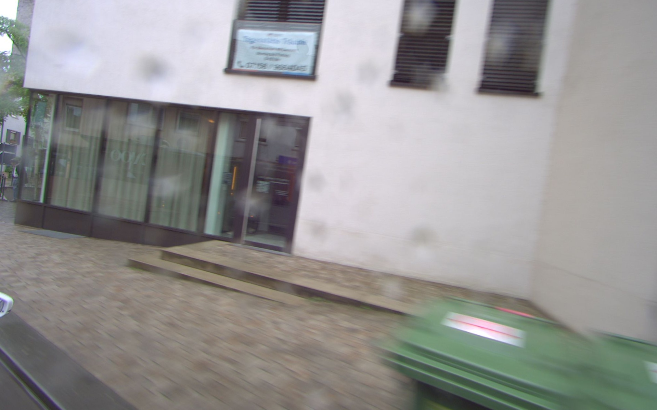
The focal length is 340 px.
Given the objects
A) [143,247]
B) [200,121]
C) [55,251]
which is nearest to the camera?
[55,251]

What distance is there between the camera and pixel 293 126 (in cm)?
690

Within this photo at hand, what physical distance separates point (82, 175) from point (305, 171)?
19.7 feet

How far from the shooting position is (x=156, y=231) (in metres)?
7.61

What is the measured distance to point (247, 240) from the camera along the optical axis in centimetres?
786

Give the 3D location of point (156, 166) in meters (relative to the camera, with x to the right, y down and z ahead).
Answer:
(-3.96, -1.04, 7.68)

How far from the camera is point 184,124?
7941 mm

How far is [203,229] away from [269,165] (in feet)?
12.7

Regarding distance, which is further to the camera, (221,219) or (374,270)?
(221,219)

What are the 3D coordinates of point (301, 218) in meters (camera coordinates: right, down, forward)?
(-0.58, 0.09, 6.84)

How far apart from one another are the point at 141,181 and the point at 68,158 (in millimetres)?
2232

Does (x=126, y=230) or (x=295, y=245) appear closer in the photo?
(x=295, y=245)

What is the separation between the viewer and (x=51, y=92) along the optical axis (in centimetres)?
818

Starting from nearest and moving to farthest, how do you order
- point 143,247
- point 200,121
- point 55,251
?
point 55,251
point 143,247
point 200,121

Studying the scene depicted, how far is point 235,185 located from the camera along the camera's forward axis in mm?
9039

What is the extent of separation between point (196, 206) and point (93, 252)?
88.1 inches

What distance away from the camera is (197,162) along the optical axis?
789 cm

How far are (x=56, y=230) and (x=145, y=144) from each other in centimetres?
298

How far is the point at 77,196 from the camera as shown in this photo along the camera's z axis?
8658 millimetres

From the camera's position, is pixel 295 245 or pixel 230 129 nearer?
pixel 295 245

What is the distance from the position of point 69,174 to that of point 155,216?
2.70 meters

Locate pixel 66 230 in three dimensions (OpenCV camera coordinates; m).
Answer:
(-6.36, 0.38, 8.15)

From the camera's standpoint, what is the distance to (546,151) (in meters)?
5.90
